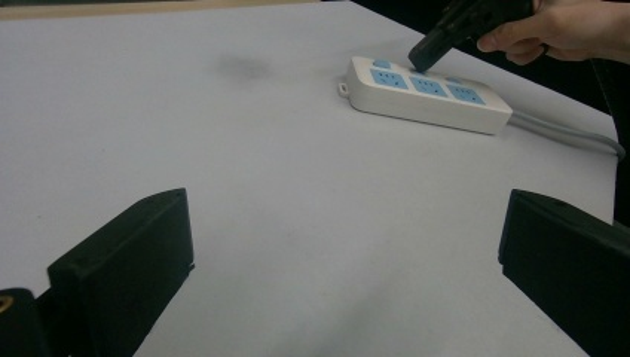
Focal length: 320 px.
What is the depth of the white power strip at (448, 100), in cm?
32.0
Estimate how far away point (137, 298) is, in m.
0.063
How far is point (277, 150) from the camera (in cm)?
24.4
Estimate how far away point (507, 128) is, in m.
0.359
